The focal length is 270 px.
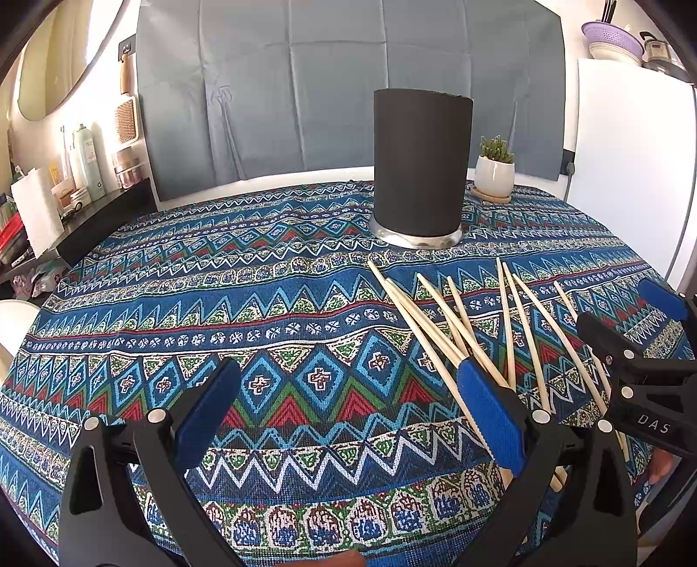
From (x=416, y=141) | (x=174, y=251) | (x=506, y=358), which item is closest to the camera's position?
(x=506, y=358)

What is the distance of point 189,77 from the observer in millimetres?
381

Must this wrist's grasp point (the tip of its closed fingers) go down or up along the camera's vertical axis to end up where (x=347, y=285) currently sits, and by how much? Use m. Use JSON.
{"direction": "up", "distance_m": 0.034}

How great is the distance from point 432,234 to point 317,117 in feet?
1.329

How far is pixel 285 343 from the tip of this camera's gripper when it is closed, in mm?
59

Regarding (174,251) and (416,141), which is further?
(174,251)

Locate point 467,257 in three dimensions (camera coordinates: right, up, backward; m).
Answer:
(0.123, 0.027, -0.256)

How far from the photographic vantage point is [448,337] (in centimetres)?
17.5

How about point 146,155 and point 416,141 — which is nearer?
point 416,141

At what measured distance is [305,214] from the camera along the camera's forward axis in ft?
1.193

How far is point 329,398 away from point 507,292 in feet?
0.581

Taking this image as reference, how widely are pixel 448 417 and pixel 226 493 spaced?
123 millimetres

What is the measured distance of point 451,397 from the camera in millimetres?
137

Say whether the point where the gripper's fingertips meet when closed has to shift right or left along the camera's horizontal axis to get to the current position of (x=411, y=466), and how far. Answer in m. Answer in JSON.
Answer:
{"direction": "right", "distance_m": 0.031}

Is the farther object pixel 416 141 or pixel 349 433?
pixel 416 141

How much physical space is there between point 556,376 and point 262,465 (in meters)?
0.189

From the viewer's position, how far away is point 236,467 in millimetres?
104

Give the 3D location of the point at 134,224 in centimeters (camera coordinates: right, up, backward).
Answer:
(-43.3, 12.1, -41.0)

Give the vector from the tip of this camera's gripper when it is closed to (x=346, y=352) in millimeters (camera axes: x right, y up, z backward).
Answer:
(0, -9, -39)

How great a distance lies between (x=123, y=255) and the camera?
11.94 inches

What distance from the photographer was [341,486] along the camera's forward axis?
100mm

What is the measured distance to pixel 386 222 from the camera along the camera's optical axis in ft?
0.948

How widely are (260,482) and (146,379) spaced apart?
0.114 metres

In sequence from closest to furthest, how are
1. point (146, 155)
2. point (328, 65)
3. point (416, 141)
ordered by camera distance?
1. point (416, 141)
2. point (328, 65)
3. point (146, 155)

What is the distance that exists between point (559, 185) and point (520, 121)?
0.925ft

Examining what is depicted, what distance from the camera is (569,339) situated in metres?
0.160

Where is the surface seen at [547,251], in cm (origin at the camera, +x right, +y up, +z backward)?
(25.6, 4.2, -27.3)
